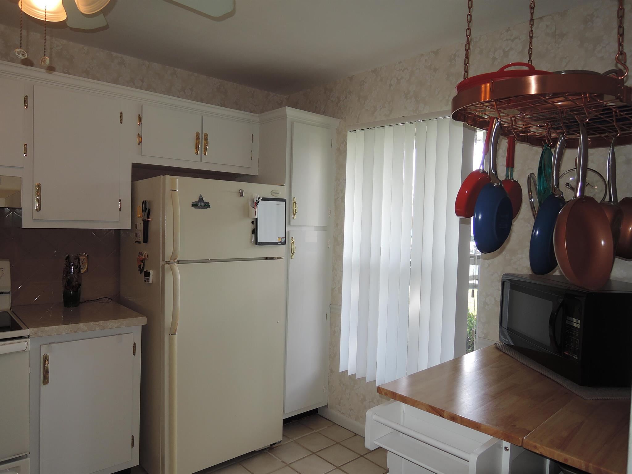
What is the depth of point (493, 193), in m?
1.150
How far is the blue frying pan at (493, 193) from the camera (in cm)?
118.0
